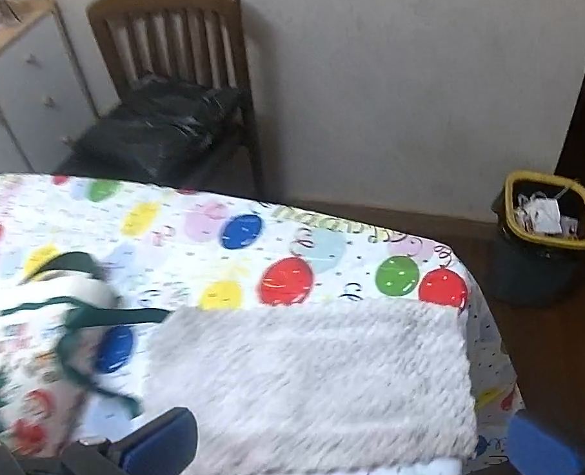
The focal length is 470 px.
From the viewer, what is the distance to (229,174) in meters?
1.124

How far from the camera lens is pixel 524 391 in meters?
0.995

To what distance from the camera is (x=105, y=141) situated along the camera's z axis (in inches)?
38.58

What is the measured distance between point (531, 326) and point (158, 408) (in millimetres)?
1058

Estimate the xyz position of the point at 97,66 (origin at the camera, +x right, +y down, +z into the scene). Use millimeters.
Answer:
(-543, -478, 1191)

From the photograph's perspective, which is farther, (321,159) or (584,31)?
(321,159)

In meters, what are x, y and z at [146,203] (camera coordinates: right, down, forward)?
(-0.147, -0.036, 0.470)

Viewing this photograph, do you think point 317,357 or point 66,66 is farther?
point 66,66

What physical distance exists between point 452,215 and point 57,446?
47.07 inches

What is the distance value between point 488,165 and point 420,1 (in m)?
0.465

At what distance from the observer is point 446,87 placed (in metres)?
1.006

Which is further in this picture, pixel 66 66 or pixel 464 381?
pixel 66 66

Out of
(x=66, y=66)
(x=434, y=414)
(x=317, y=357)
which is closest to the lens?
(x=434, y=414)

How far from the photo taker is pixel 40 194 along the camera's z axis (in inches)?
20.30

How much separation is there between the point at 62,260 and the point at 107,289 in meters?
0.090

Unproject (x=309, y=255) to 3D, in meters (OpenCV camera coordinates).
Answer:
(0.014, 0.015, 0.399)

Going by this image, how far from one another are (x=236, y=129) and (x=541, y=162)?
73.8 cm

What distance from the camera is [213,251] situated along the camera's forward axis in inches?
16.43

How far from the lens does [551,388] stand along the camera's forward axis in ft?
3.244

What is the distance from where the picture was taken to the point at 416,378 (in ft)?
1.024

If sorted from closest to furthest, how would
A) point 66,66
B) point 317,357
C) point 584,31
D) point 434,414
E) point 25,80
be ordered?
1. point 434,414
2. point 317,357
3. point 584,31
4. point 25,80
5. point 66,66

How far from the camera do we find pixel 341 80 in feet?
3.519

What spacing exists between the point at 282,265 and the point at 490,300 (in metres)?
0.939
